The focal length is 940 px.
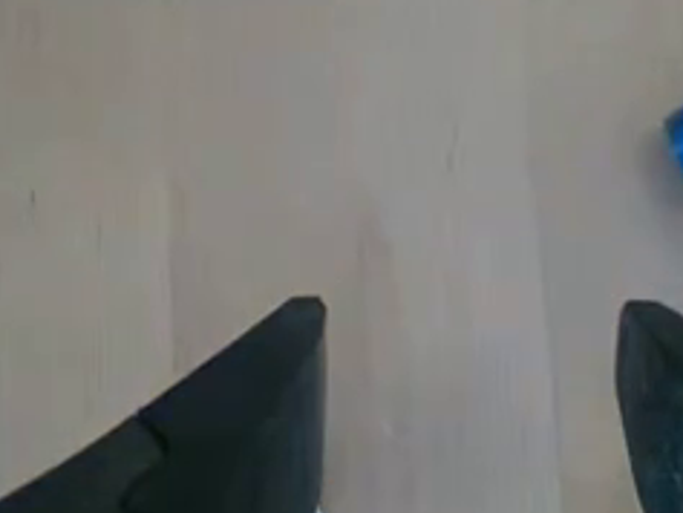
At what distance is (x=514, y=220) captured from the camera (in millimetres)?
239

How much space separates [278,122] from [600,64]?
8.6 cm

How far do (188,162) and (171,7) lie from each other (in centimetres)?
4.2

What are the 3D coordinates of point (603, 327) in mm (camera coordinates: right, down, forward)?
(66, 18, 236)

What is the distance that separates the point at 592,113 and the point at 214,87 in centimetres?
9.8

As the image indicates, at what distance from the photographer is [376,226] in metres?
0.238

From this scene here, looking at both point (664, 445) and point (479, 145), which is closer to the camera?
point (664, 445)

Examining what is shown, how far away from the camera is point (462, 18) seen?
244mm

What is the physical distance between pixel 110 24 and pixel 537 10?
0.112 m

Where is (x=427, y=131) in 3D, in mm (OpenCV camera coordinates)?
(22, -33, 241)

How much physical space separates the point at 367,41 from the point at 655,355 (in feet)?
0.549

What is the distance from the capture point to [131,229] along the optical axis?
0.237 metres

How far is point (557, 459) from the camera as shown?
0.763 ft

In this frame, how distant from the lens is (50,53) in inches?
9.53

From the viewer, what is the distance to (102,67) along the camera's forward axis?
24.2 centimetres

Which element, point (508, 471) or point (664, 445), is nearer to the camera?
point (664, 445)

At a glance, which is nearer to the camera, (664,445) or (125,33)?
(664,445)

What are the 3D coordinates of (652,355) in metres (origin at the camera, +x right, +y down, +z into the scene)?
(0.031, 0.010, 0.092)

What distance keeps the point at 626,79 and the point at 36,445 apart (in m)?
0.175

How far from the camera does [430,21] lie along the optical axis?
24.4 cm

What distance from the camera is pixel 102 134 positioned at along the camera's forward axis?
240mm
